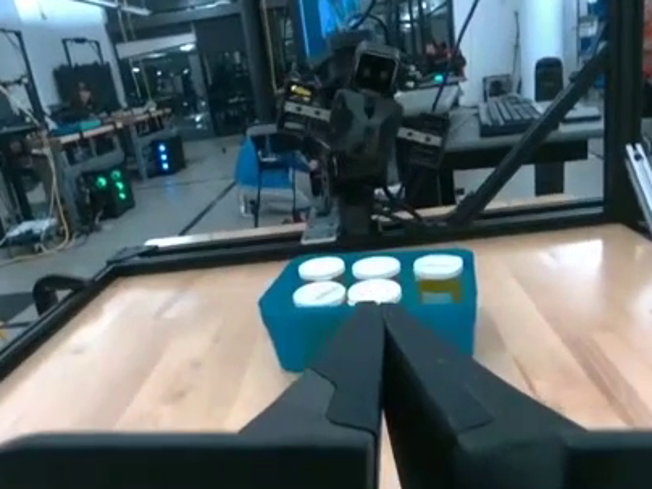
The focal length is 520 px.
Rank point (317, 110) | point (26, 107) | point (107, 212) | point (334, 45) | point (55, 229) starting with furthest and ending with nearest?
point (107, 212) > point (55, 229) > point (26, 107) > point (334, 45) > point (317, 110)

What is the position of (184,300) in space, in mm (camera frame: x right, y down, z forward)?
(-175, 70, 651)

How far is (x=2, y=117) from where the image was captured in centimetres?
384.1

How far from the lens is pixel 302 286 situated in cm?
46.6

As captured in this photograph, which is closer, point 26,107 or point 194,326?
point 194,326

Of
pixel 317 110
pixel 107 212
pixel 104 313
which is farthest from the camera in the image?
pixel 107 212

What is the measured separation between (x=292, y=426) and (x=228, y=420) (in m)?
0.375

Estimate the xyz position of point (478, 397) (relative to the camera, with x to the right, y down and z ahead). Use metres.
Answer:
(0.019, 0.019, 0.066)

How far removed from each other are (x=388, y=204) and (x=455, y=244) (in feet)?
0.402

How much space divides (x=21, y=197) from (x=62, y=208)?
0.995 feet

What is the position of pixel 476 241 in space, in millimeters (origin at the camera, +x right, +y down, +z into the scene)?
(206, -5, 712)

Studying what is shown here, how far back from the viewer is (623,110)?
659 millimetres

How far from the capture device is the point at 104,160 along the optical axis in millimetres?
4843

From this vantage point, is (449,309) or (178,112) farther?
(178,112)

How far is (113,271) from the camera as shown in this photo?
0.759m

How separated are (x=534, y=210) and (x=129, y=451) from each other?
0.790 meters

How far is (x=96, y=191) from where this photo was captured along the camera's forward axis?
187.02 inches

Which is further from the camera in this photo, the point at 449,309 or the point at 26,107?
the point at 26,107

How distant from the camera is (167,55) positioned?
5130 mm

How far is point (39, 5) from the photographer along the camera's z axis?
4891mm

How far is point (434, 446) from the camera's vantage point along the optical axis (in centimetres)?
6.6

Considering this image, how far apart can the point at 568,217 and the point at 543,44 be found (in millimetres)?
4129

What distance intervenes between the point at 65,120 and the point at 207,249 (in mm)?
4598
